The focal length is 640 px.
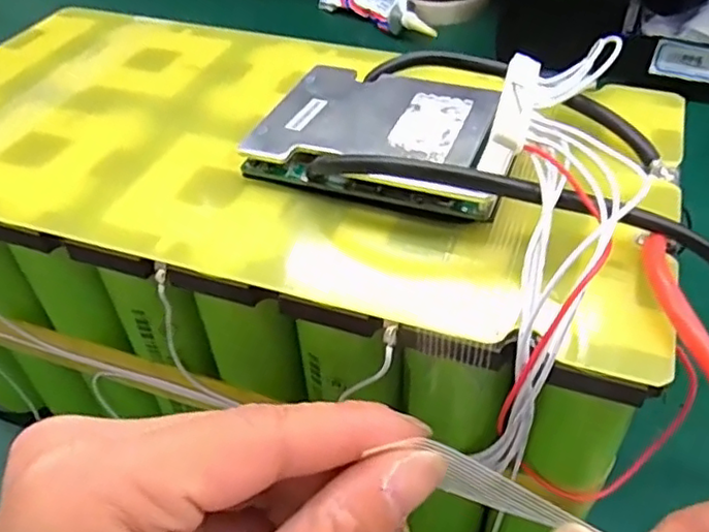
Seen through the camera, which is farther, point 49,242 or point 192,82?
point 192,82

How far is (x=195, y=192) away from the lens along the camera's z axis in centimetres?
20.4

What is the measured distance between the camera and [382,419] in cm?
16.1

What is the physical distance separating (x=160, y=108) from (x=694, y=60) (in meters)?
0.408

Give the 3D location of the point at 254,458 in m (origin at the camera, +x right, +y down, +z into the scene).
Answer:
(-0.022, 0.042, 0.140)

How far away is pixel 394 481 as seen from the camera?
15.3 cm

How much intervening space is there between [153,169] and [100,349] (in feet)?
0.232

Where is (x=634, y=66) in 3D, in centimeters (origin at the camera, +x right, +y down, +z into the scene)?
(21.7, -15.4, 49.1)

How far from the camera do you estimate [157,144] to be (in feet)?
0.745

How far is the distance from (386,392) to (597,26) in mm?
416

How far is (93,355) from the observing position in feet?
0.788

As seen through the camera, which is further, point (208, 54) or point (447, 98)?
point (208, 54)

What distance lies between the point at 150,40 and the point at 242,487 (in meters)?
0.215

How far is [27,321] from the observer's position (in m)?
0.242

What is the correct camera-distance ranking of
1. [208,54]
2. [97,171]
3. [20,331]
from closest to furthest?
[97,171] → [20,331] → [208,54]

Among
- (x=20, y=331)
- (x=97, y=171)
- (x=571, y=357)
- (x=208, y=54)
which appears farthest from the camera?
(x=208, y=54)

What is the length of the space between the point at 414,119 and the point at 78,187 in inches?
4.29

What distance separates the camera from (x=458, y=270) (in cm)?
17.5

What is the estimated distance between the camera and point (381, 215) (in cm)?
19.3

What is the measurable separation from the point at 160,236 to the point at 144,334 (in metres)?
0.043

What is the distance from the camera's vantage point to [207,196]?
0.665 feet

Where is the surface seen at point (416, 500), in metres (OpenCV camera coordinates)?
(0.015, 0.058, 0.156)

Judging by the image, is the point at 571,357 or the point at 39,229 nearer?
the point at 571,357
